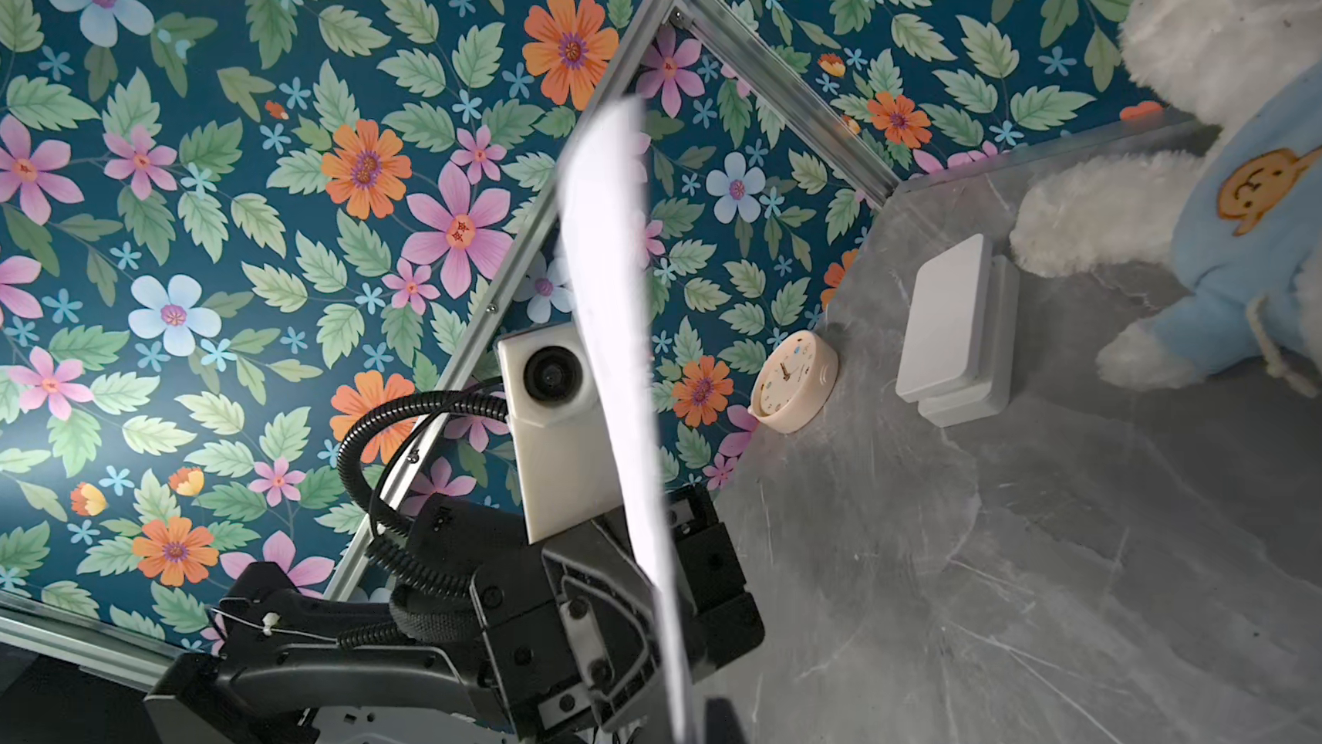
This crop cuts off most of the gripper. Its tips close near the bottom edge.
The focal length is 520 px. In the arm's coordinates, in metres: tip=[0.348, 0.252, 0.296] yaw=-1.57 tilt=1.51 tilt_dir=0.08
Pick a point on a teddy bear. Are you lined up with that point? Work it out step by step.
Teddy bear: at (1266, 221)
Where the gripper would land if lowered vertically: below the picture
Error right in the picture ≈ 0.198 m
Error up in the picture ≈ 0.200 m
Picture right, in the arm's axes = (cos(yaw), sin(yaw)) = (cos(-1.57), sin(-1.57)) = (0.001, -1.000)
Picture up, in the arm's axes = (-sin(yaw), cos(yaw)) = (1.000, 0.001)
Move = error right * picture right + error up * picture up = 0.198 * (0.001, -1.000) + 0.200 * (1.000, 0.001) = (0.200, -0.198) m
New position = tip + move = (0.348, 0.252) + (0.200, -0.198) = (0.548, 0.054) m
Distance to move = sqrt(0.200^2 + (-0.198)^2) = 0.281 m
Lined up (within 0.02 m)? 0.281 >= 0.02, so no
